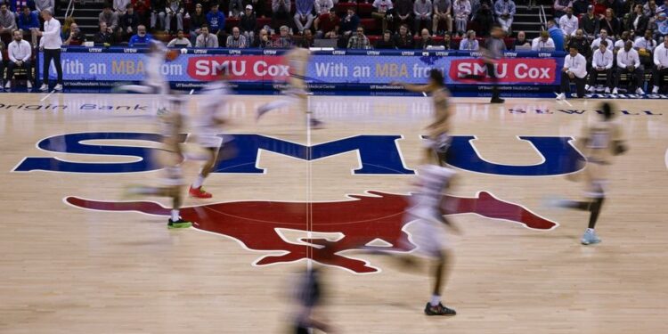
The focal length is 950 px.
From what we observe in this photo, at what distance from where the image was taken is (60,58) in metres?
25.0

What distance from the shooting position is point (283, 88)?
25.0 m

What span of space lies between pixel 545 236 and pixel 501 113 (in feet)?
30.8

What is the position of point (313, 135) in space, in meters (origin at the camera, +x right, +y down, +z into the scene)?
(-0.44, -0.65, 19.98)

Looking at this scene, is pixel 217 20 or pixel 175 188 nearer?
pixel 175 188

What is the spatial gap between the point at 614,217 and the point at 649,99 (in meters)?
11.7

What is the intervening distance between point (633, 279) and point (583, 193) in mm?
3924

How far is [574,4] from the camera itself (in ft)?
97.9

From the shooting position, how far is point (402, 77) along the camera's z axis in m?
25.6

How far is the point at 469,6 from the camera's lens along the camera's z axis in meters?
28.6

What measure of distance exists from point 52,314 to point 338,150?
9.02 metres

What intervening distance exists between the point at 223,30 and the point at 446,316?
1918 cm

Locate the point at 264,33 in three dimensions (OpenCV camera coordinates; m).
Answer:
(-1.93, -3.69, 26.31)

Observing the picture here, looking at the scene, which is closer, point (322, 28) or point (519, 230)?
point (519, 230)

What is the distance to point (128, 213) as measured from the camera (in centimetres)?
1423

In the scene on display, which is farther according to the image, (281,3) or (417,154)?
(281,3)

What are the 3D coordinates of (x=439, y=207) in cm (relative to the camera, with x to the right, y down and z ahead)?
(108, 41, 974)

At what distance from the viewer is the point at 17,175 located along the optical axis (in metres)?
16.3

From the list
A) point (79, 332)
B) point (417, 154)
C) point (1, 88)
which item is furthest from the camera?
point (1, 88)

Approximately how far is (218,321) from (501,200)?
6.38 m

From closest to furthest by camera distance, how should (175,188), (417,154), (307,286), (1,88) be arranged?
(307,286) → (175,188) → (417,154) → (1,88)

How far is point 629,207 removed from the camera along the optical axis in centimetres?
1491

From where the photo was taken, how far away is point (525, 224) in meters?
14.0
